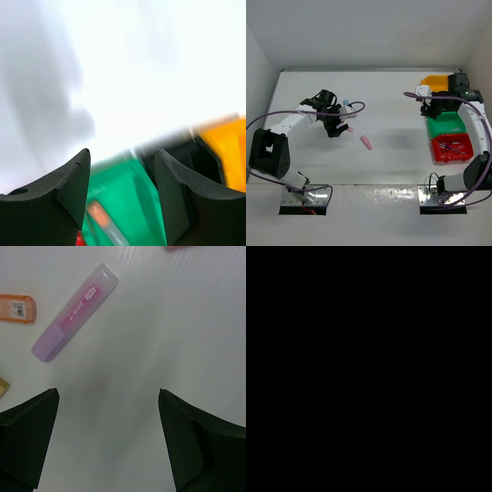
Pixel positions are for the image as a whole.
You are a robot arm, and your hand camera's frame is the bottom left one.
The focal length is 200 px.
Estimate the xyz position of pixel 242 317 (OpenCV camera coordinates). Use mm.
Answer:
(120, -52, 204)

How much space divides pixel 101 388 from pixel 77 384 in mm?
28

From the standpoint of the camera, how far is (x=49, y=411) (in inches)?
5.12

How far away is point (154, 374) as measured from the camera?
23.0cm

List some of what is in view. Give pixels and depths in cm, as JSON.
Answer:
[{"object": "lilac marker", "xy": [75, 312], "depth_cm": 19.3}]

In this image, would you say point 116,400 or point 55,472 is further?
point 55,472

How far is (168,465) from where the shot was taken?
0.942ft

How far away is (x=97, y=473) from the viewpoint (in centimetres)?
29.8

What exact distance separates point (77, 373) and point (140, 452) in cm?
14.3

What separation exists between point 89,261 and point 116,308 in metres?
0.048

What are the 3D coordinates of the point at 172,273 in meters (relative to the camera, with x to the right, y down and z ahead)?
(0.047, -0.089, 0.189)

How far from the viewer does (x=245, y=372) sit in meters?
0.228

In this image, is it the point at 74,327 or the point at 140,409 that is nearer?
the point at 74,327

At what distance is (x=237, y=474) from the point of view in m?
0.059

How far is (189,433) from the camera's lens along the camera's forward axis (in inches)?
3.53

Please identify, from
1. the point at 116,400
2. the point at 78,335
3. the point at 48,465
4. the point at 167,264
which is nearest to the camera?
the point at 167,264

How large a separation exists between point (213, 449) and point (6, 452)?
79 millimetres

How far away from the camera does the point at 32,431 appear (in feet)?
0.341
